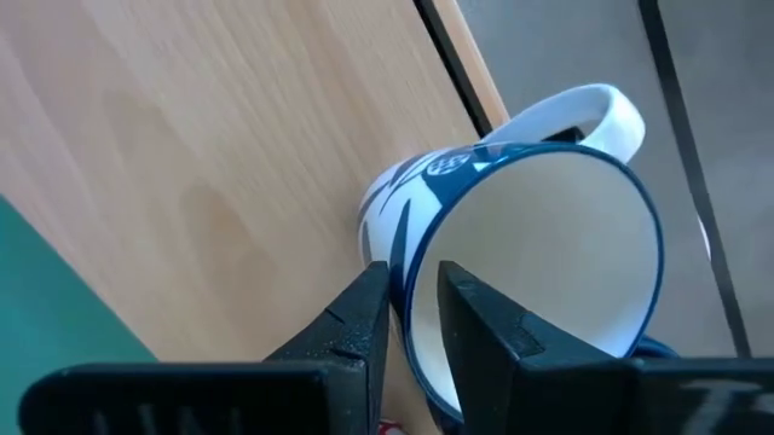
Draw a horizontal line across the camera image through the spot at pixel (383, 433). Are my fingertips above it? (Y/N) Y
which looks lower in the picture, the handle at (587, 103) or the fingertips the fingertips
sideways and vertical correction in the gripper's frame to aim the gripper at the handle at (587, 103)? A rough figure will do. right: 6 cm, up: 5 cm
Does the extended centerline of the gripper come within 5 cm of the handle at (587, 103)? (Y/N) N
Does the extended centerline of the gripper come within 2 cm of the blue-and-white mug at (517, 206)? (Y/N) N
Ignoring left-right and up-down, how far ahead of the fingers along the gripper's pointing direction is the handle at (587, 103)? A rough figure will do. 4 cm
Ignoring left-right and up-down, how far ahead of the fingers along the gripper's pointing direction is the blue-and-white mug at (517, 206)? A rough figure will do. 2 cm
